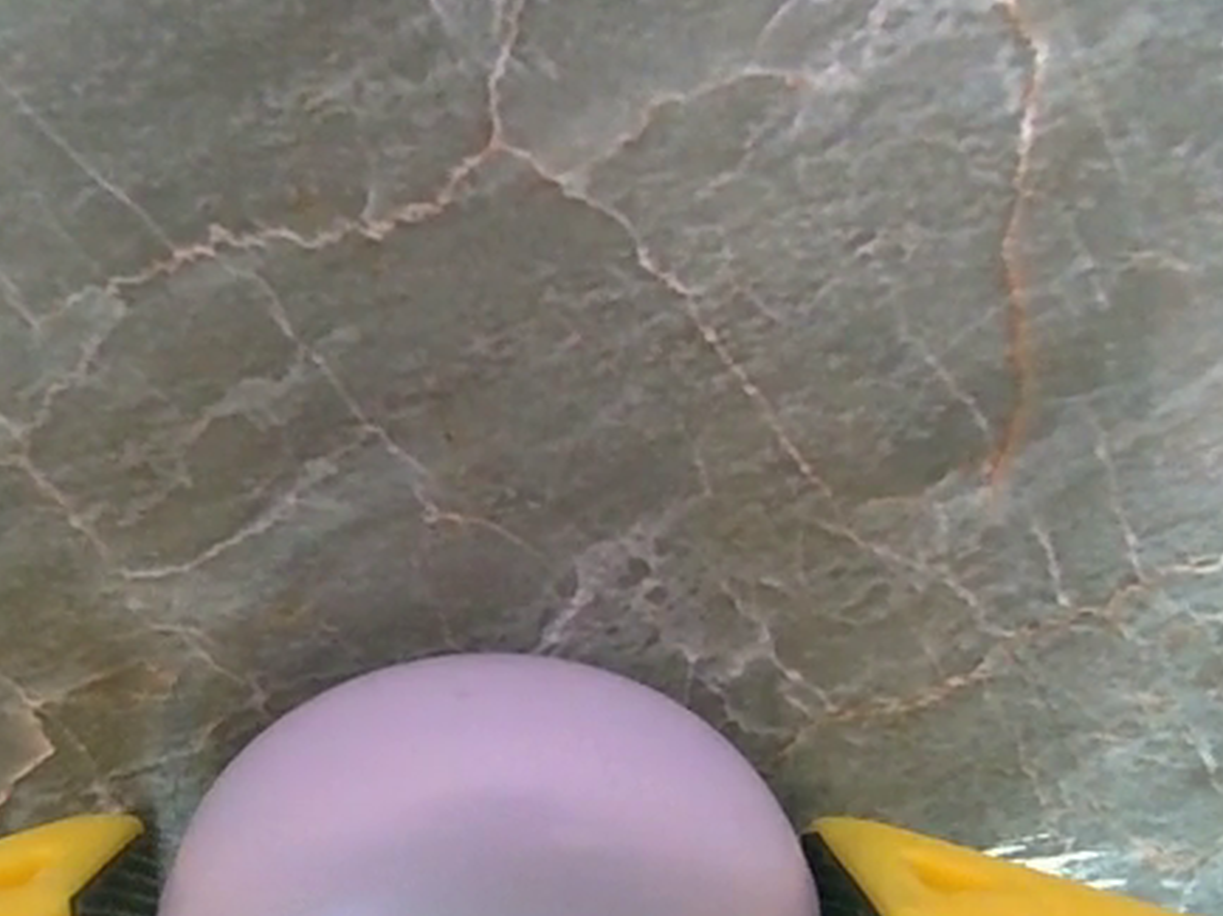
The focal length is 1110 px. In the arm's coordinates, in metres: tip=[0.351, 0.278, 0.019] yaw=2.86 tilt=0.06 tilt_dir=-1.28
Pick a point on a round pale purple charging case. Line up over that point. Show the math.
Round pale purple charging case: pixel (491, 900)
Going straight down, the gripper lands at: (477, 867)
Gap right in the picture ≈ 0.002 m
Gap up in the picture ≈ 0.009 m (measured parallel to the ground, though from here the point appears below the landing spot)
Picture right, in the arm's axes = (cos(yaw), sin(yaw)) = (cos(2.86), sin(2.86)) = (-0.961, 0.278)
Picture up, in the arm's axes = (-sin(yaw), cos(yaw)) = (-0.278, -0.961)
Move = gap right · picture right + gap up · picture up = 0.002 · (-0.961, 0.278) + 0.009 · (-0.278, -0.961) = (-0.004, -0.008) m
Goal = tip + move = (0.351, 0.278) + (-0.004, -0.008) = (0.347, 0.270) m
Length of the move = √((-0.004)² + (-0.008)²) = 0.009 m
Lined up already (within 0.02 m)? 0.009 < 0.02, so yes
